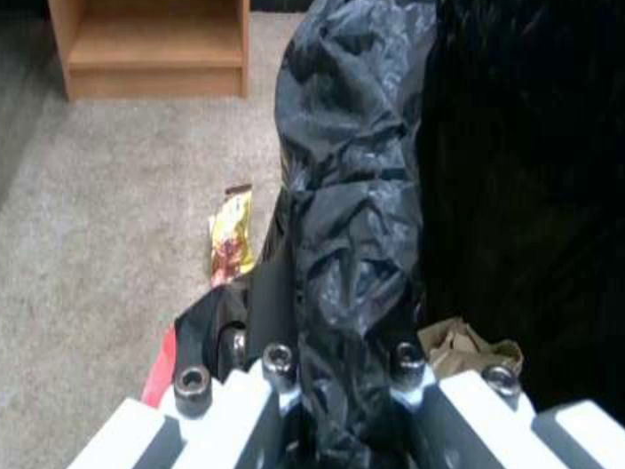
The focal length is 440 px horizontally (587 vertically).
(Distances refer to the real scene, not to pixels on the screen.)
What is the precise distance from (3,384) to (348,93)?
57.2 cm

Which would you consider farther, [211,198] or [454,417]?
[211,198]

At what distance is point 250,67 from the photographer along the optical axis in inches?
41.17

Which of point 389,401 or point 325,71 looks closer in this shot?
point 389,401

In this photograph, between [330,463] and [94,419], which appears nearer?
[330,463]

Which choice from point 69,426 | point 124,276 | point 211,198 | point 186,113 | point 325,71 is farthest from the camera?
point 186,113

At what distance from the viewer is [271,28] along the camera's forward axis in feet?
3.885

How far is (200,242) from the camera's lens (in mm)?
690

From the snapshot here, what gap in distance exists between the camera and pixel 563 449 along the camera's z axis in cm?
7.9

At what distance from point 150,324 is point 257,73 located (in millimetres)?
594

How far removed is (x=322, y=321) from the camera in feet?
0.313

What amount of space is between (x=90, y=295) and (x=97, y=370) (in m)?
0.103

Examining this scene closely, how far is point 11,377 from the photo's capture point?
505mm

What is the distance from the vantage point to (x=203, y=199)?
751 millimetres

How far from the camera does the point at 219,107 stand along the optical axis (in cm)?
93.0

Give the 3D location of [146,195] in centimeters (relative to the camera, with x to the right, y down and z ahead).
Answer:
(-29.0, -5.1, 73.8)

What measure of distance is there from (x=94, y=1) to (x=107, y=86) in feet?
0.767

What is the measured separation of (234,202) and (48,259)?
293mm

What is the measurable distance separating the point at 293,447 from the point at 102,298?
1.924 ft

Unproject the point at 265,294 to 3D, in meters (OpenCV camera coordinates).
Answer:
(-0.012, 0.012, 0.112)

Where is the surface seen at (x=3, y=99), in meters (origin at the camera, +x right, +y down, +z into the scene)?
(-0.637, -0.209, 0.845)

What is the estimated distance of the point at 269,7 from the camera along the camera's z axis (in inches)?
49.21

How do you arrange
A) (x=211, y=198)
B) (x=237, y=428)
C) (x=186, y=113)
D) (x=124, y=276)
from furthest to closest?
(x=186, y=113) > (x=211, y=198) > (x=124, y=276) > (x=237, y=428)
